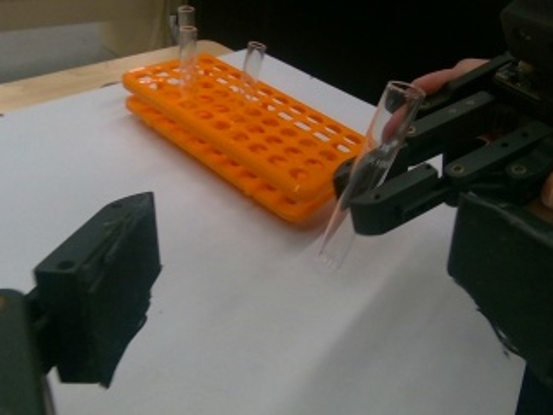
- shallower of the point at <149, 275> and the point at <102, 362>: the point at <102, 362>
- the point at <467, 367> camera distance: 26 centimetres
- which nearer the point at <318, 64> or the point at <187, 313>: the point at <187, 313>
